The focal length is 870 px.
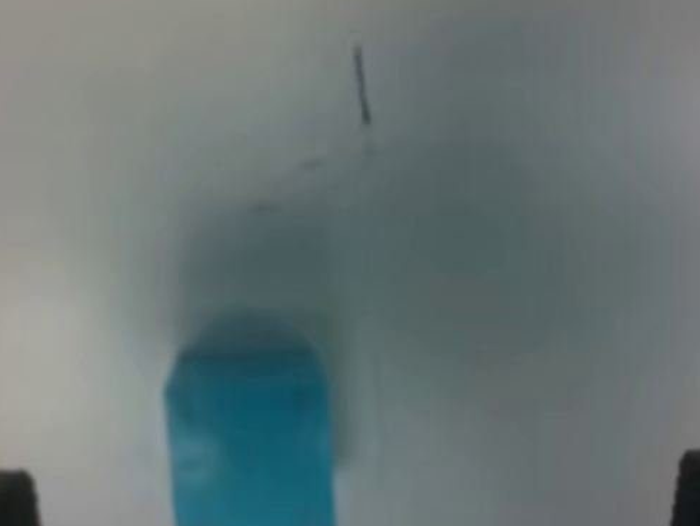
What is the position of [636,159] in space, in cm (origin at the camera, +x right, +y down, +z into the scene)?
(8.3, -3.0, 25.8)

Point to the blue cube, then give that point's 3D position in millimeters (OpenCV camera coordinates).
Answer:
(252, 442), at (-24, 44, 211)

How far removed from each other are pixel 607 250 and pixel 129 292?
138 millimetres

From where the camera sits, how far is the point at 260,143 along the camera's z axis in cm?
24.4

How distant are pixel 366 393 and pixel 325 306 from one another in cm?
2.8

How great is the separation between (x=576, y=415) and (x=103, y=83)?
165mm

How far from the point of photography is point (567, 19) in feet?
0.83

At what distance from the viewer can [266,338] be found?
0.811 ft

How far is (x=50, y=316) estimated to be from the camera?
9.39 inches

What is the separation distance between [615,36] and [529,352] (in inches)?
3.68

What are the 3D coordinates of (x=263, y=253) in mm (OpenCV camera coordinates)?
(-24, -3, 246)

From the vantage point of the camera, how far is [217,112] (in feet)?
0.79

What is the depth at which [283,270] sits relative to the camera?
247 millimetres

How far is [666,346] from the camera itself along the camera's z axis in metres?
0.26

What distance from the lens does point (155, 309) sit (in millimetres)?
242
